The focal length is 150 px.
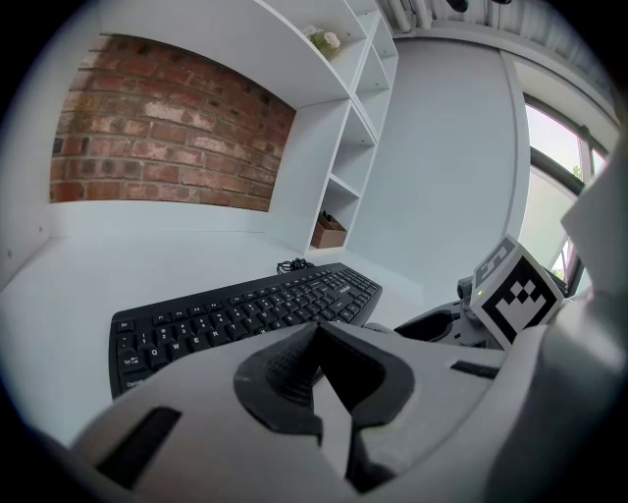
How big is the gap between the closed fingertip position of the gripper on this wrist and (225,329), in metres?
0.100

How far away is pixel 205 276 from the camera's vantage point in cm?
21.0

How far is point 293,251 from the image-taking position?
1.523ft

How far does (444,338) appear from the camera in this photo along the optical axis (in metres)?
0.109

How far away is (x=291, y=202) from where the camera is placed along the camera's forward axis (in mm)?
474

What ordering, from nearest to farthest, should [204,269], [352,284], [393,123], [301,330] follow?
[301,330] < [204,269] < [352,284] < [393,123]

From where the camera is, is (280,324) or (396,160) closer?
(280,324)

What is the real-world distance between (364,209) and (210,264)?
607mm

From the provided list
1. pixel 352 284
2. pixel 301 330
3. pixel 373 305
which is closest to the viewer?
pixel 301 330

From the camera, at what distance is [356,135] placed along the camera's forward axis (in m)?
0.504

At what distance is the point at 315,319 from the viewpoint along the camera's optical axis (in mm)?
179

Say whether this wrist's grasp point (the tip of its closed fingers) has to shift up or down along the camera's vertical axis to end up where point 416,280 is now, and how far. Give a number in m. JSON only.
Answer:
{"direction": "down", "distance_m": 0.070}

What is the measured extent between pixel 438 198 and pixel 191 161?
86.7cm

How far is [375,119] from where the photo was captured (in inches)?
20.44

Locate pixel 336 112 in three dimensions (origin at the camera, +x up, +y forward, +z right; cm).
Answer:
(41.5, 35.0, 6.1)

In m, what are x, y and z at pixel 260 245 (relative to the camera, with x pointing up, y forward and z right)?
(0.015, 0.428, -0.165)

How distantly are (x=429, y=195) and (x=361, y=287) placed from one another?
1.594ft

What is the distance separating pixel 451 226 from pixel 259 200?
0.779 m

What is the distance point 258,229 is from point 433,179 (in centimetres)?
71.8

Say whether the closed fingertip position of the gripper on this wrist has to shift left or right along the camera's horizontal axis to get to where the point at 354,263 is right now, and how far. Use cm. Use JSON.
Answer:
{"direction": "right", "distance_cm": 13.2}

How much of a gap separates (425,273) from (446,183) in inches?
14.53

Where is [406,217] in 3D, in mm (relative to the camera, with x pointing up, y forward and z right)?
(132, 539, 367)

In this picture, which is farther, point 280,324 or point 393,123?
point 393,123

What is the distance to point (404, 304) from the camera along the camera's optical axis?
0.334 meters

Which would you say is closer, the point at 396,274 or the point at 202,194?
the point at 202,194

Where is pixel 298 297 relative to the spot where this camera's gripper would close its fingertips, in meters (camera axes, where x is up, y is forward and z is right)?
(-0.016, 0.101, -0.033)

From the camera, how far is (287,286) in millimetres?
228
